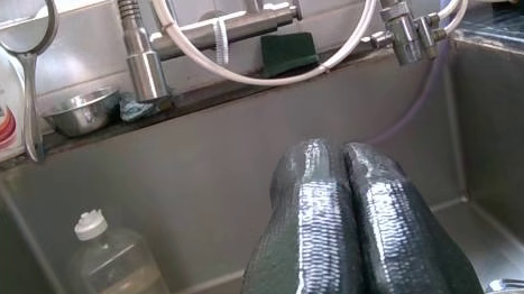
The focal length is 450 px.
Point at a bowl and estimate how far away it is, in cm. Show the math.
Position in the image: (81, 115)
Edge pixels: (49, 125), (118, 102)
Apparent span = √((118 − 49)² + (125 − 102)²) = 73 px
Real span ≈ 7.7 cm
Distance = focal length × real span / apparent span = 450 × 7.7 / 73 = 47.5 cm
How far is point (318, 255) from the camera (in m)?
0.061
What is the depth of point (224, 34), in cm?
46.3
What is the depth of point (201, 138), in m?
0.510
